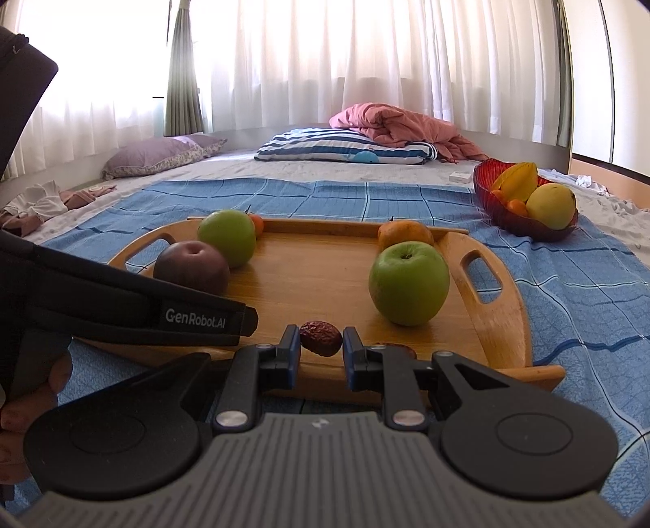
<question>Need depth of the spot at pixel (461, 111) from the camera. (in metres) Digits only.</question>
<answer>1.385</answer>
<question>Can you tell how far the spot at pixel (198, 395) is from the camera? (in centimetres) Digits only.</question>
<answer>7.2</answer>
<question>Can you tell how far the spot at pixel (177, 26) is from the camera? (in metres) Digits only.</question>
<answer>1.227</answer>
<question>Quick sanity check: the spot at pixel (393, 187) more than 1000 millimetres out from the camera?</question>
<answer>no</answer>
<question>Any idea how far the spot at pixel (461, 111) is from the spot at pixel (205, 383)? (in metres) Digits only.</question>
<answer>1.745</answer>
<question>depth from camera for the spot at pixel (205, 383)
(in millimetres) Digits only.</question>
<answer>78</answer>
